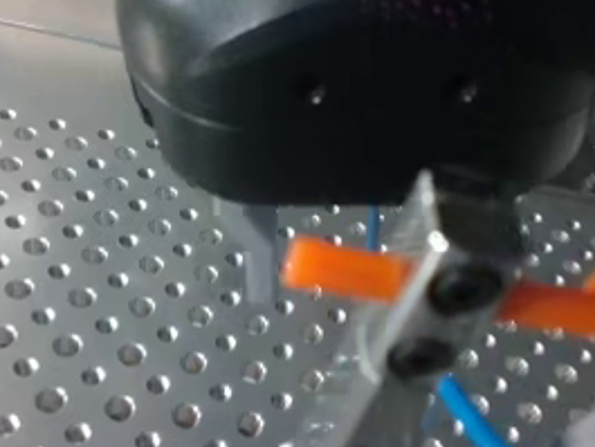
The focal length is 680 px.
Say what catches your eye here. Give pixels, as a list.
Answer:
- orange-tabbed clip [337,268]

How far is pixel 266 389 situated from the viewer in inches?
8.74

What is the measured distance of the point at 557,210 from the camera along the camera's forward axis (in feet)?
1.09

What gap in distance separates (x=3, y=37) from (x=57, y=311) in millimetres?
166

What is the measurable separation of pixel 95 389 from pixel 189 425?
0.102 feet

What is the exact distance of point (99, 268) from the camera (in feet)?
0.79

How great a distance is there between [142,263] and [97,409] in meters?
0.06

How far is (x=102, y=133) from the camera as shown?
0.972 ft

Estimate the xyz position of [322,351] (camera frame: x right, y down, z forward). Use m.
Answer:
(0.009, 0.045, 0.238)

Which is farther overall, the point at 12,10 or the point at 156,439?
the point at 12,10

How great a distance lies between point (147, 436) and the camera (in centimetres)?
20.2

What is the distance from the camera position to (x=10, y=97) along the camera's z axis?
0.30 metres

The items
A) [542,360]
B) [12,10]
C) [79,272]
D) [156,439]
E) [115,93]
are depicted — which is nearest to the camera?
[156,439]

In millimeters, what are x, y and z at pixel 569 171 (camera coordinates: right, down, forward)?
(138, -26, 351)

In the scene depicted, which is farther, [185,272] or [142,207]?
[142,207]

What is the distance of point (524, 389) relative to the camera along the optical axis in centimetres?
24.7

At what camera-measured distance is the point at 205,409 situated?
0.21m

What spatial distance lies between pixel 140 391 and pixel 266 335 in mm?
48
